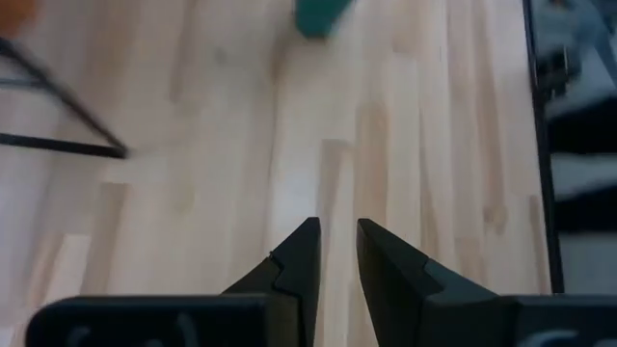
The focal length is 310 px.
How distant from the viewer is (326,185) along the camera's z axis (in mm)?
362

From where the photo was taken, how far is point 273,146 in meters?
0.359

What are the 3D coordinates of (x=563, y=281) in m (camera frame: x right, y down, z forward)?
(0.324, 0.135, 0.397)

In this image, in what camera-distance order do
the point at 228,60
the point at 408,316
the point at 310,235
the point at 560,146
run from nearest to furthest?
the point at 408,316 → the point at 310,235 → the point at 228,60 → the point at 560,146

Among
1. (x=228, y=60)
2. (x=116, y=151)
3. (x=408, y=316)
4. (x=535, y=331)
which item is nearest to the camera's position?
(x=535, y=331)

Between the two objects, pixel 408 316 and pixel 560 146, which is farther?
pixel 560 146

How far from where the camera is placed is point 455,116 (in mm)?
423

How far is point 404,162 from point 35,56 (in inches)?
16.81

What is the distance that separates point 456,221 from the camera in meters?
0.387

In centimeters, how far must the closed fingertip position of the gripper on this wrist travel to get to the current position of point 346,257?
25.0

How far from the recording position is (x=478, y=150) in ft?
1.371

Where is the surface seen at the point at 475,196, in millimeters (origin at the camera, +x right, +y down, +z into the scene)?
(212, 25, 400)

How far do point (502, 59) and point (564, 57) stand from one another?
0.074 metres

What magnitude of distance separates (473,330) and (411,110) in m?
0.400

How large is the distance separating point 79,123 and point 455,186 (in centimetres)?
43.7

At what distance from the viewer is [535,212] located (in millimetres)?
414

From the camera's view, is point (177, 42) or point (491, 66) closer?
point (177, 42)

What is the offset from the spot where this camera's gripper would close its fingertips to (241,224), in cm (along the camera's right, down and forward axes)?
(-8.4, 3.1, 22.2)

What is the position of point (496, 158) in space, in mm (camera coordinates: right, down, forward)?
(251, -25, 421)

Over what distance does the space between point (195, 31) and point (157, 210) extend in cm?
21.7

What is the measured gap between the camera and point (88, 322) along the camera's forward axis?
0.116 feet

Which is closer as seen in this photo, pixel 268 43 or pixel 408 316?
pixel 408 316

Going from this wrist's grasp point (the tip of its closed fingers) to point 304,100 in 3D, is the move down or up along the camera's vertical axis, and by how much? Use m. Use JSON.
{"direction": "up", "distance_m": 0.112}

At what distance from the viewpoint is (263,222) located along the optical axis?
1.106 ft

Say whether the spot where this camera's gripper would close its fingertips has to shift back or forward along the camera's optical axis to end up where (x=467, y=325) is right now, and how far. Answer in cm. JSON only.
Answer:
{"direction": "back", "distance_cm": 6.6}

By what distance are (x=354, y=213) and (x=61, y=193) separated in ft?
0.988

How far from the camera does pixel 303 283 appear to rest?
0.062 metres
